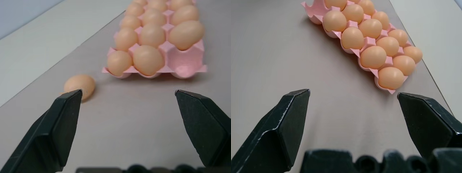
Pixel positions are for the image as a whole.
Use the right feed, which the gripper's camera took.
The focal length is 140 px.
**Question:** Measure the straight-line distance from pixel (x=392, y=12) to the carton at (x=386, y=89).
1) 0.130 meters 2) 0.061 meters 3) 0.276 meters 4) 0.588 meters
**Answer:** 3)

**Question:** How far from the camera would you say the carton at (x=386, y=89) is?
1) 0.152 meters 2) 0.358 meters 3) 0.233 meters
**Answer:** 3)

**Question:** Between pixel (x=345, y=29) and pixel (x=409, y=118), which is at greater depth?
1) pixel (x=345, y=29) 2) pixel (x=409, y=118)
**Answer:** 1)

**Question:** What's the range from the camera to pixel (x=313, y=47)?
1) 0.139 meters 2) 0.078 meters 3) 0.249 meters
**Answer:** 3)

**Question:** Can you see whether pixel (x=404, y=66) or pixel (x=414, y=127) is farther from the camera?
1) pixel (x=404, y=66) 2) pixel (x=414, y=127)
**Answer:** 1)

**Question:** the depth at pixel (x=367, y=137)?
1) 0.201 meters 2) 0.057 meters 3) 0.107 meters
**Answer:** 1)

